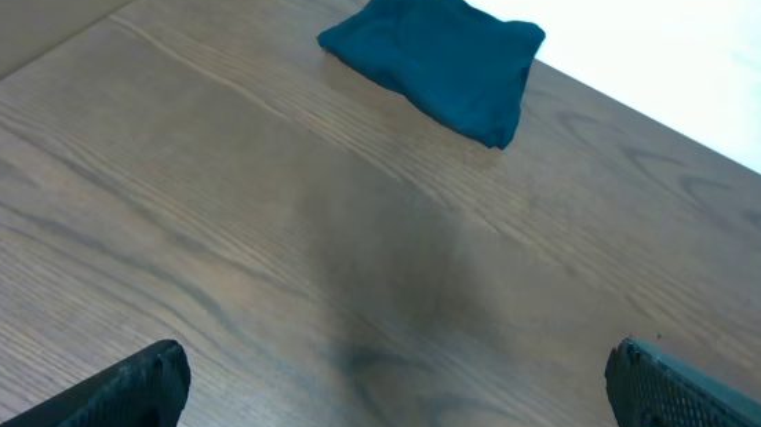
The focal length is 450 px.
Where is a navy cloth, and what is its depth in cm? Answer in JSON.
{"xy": [444, 54], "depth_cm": 63.6}
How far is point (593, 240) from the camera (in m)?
0.57
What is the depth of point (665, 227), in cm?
60.4
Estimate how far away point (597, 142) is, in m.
0.66
